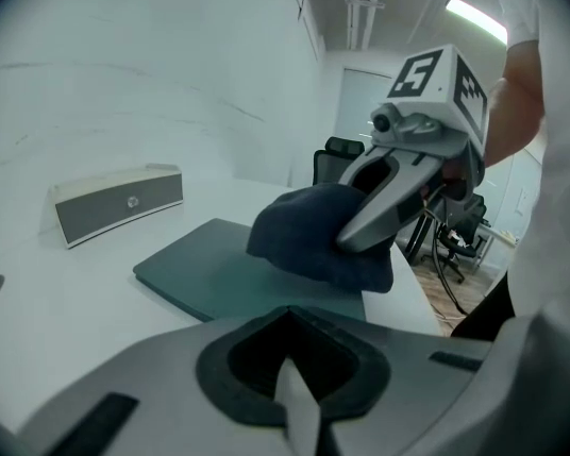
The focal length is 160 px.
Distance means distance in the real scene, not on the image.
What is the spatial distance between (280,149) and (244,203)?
2.810ft

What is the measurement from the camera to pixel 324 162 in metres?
1.279

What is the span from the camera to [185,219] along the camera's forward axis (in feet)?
0.810

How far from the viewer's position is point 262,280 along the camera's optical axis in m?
0.143

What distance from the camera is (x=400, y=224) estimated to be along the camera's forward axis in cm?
10.7

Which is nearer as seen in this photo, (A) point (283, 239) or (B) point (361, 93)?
(A) point (283, 239)

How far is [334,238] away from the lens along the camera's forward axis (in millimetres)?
123

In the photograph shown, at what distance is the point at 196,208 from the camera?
0.294m

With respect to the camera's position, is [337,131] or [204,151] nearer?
[204,151]

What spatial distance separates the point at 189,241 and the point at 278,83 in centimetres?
101.3

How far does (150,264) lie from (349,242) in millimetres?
185

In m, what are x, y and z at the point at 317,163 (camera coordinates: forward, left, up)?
(1.294, -0.276, 0.555)

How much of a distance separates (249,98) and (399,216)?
76.8cm

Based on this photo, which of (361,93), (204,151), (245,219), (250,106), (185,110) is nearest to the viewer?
(245,219)

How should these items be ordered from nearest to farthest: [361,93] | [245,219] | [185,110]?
[245,219] → [185,110] → [361,93]

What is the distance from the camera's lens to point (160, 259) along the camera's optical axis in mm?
138

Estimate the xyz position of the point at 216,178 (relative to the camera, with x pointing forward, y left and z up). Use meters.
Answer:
(0.566, 0.260, 0.190)

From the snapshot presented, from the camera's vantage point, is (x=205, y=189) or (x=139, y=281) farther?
(x=205, y=189)

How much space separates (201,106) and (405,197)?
567mm

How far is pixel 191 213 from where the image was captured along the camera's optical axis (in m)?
0.273

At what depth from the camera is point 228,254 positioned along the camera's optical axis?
0.170m

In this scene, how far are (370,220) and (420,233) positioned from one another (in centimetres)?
212.9

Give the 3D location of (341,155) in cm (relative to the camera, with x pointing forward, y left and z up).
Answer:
(123.7, -47.7, 61.0)
